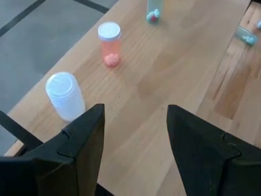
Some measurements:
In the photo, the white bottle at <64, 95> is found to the left of the gripper.
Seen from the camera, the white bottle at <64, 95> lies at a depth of 0.217 m.
